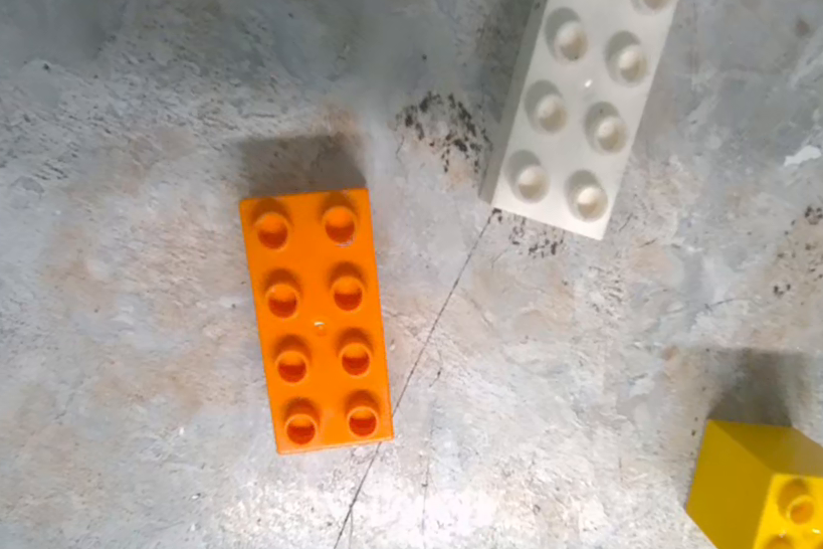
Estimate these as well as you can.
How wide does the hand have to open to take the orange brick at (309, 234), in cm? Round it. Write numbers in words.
Three centimetres
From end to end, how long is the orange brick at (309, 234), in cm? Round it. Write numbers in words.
Six centimetres
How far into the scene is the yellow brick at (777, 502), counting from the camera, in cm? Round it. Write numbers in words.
Nineteen centimetres
